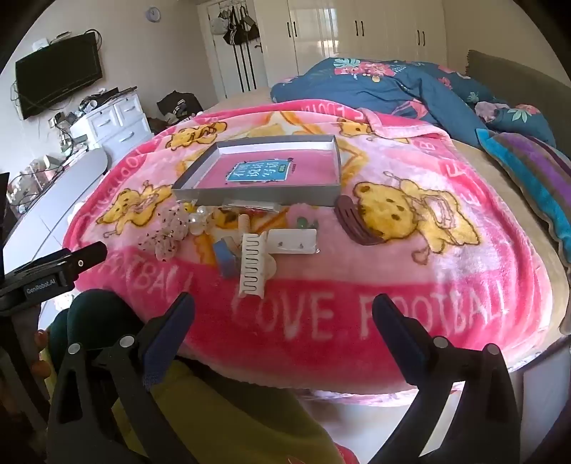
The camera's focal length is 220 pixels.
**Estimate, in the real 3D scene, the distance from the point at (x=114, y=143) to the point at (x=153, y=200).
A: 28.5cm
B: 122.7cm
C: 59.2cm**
B

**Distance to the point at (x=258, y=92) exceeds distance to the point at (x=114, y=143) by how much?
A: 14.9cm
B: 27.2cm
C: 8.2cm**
B

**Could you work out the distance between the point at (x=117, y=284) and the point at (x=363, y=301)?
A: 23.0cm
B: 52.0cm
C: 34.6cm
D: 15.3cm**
C

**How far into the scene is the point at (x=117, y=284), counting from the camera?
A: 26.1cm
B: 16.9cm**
A

